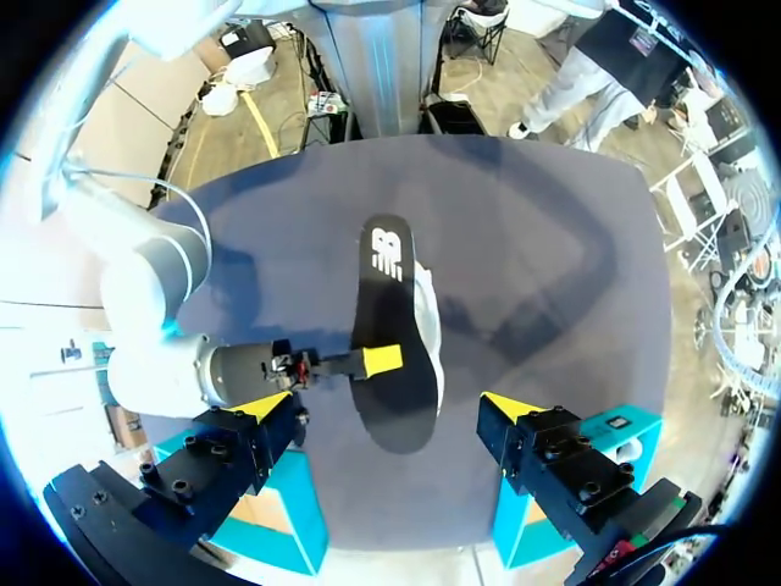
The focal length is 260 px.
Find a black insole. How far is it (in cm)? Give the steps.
Location: (397, 399)
Opposite edges: (351, 341), (417, 330)
Apparent size = sqrt((417 - 351)**2 + (341 - 330)**2) = 67 px
Actual size ~ 6.6 cm
Distance from the camera = focal length * actual size / apparent size = 260 * 6.6 / 67 = 25.6 cm
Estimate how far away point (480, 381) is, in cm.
43.1
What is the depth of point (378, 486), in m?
0.431
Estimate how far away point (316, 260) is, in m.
0.465
